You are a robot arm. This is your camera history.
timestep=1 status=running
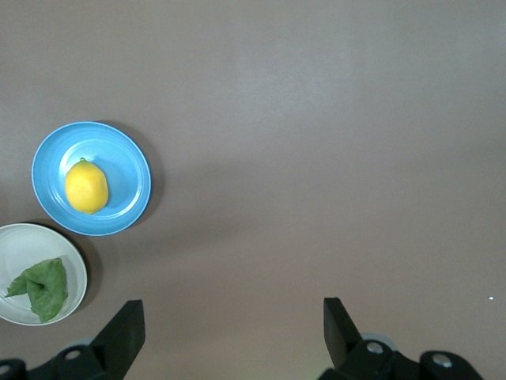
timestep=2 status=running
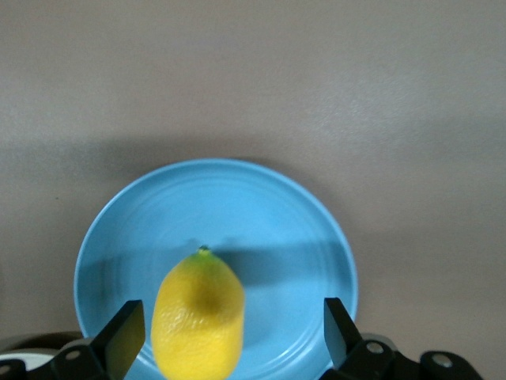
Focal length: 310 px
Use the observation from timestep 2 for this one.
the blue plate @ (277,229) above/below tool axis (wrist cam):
Up 24mm
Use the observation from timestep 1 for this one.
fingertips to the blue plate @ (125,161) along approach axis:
382mm
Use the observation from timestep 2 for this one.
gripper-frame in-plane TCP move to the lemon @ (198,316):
Left 21mm and down 12mm
